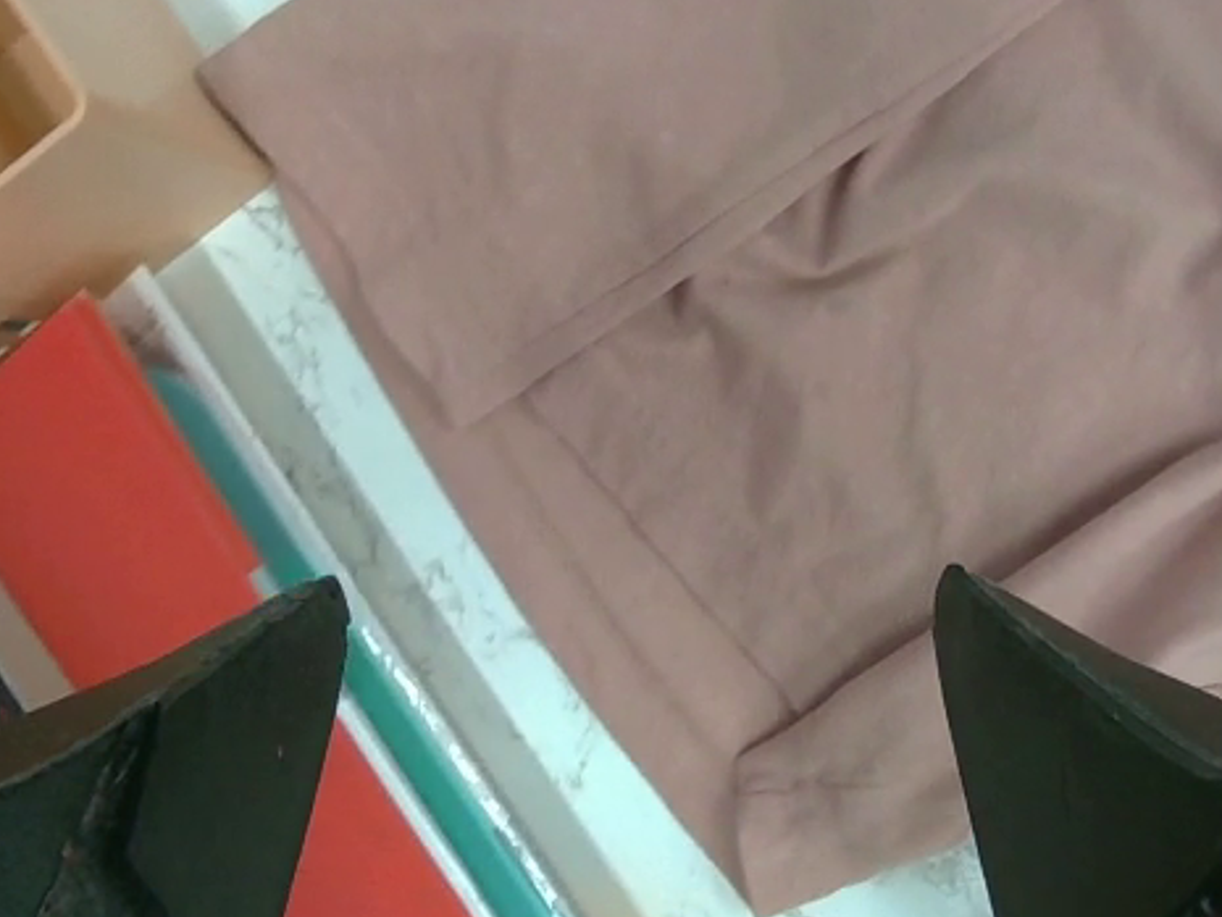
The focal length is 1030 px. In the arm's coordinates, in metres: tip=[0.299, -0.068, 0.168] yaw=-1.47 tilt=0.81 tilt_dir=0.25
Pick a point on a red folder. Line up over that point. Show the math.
Red folder: pixel (61, 466)
Where the gripper would land: (724, 493)
Error right in the image ≈ -0.179 m
Error up in the image ≈ 0.011 m
Image right, in the arm's axes = (cos(yaw), sin(yaw)) = (cos(-1.47), sin(-1.47)) = (0.101, -0.995)
Image up, in the arm's axes = (-sin(yaw), cos(yaw)) = (0.995, 0.101)
Move = error right × image right + error up × image up = -0.179 × (0.101, -0.995) + 0.011 × (0.995, 0.101) = (-0.007, 0.179) m
Target = tip + move = (0.299, -0.068) + (-0.007, 0.179) = (0.292, 0.111) m
Length of the move = √((-0.007)² + 0.179²) = 0.179 m
Already lined up (within 0.02 m)? 0.179 ≥ 0.02, so no
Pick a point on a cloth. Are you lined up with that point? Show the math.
Cloth: pixel (808, 224)
Where the gripper would land: (724, 493)
Error right in the image ≈ 0.024 m
Error up in the image ≈ 0.077 m
Image right, in the arm's axes = (cos(yaw), sin(yaw)) = (cos(-1.47), sin(-1.47)) = (0.101, -0.995)
Image up, in the arm's axes = (-sin(yaw), cos(yaw)) = (0.995, 0.101)
Move = error right × image right + error up × image up = 0.024 × (0.101, -0.995) + 0.077 × (0.995, 0.101) = (0.079, -0.016) m
Target = tip + move = (0.299, -0.068) + (0.079, -0.016) = (0.378, -0.084) m
Length of the move = √(0.079² + (-0.016)²) = 0.081 m
Lined up (within 0.02 m)? 0.081 ≥ 0.02, so no
